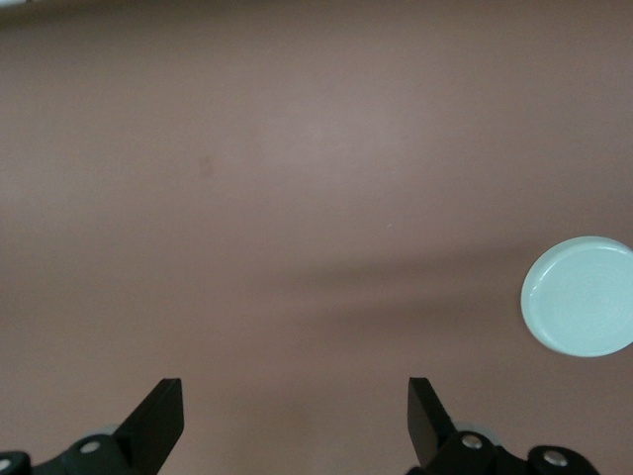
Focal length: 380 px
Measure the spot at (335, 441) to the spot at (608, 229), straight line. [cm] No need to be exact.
53
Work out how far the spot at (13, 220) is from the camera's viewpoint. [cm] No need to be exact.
64
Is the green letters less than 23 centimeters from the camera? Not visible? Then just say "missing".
missing
